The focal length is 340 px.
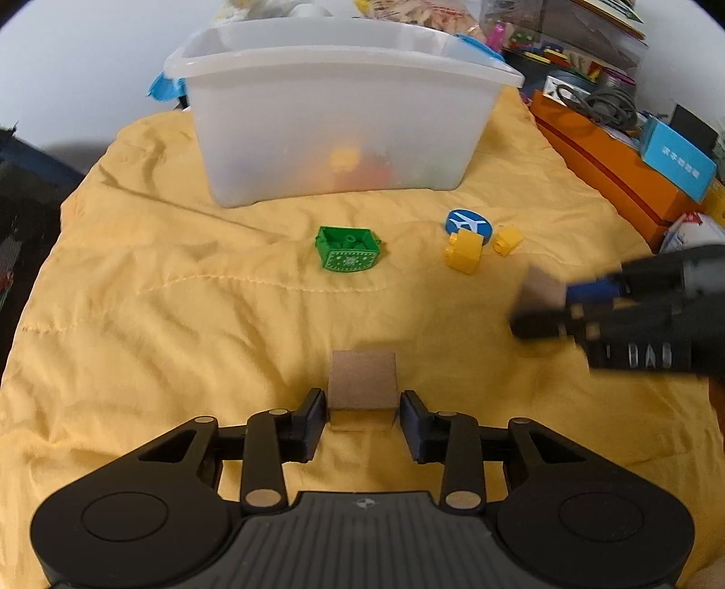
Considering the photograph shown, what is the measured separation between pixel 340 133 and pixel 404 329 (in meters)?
0.151

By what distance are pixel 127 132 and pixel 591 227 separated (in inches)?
21.21

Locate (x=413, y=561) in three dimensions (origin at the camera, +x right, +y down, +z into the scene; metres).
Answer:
(0.008, 0.038, 0.044)

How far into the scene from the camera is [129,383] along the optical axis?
143 mm

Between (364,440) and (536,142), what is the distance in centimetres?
45.0

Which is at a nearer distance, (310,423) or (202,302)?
(310,423)

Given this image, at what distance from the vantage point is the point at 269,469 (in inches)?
2.74

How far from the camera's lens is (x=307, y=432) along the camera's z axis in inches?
3.98

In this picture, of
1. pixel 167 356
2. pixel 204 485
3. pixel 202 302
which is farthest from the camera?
pixel 202 302

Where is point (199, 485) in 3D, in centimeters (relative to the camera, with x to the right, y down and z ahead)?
(-3.5, 3.5, 6.0)

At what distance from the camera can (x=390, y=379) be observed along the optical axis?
0.134 meters

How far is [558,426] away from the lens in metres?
0.154

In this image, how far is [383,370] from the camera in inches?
5.35

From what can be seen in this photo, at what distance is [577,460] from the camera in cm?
6.9

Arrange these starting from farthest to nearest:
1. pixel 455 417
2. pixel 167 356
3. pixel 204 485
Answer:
pixel 167 356
pixel 455 417
pixel 204 485

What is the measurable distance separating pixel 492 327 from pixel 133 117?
811 mm

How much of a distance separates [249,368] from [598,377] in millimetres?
207

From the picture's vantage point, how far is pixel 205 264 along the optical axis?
7.58 inches

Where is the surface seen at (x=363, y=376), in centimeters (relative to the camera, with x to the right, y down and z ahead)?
(0.1, 2.2, 13.4)

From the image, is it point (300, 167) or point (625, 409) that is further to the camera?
point (300, 167)

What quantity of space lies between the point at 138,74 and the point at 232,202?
59.1cm

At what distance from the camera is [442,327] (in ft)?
0.626

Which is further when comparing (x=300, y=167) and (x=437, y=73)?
(x=300, y=167)
